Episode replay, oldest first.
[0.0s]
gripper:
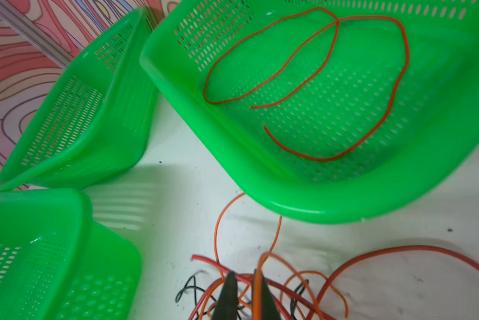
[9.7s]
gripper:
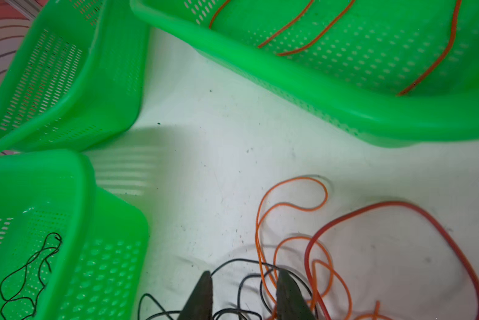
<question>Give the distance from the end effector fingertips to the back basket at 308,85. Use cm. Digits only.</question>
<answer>9.4</answer>
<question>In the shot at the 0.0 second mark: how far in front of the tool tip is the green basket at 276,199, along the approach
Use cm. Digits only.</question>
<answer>2.2</answer>
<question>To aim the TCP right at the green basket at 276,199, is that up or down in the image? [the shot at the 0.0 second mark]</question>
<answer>up</answer>
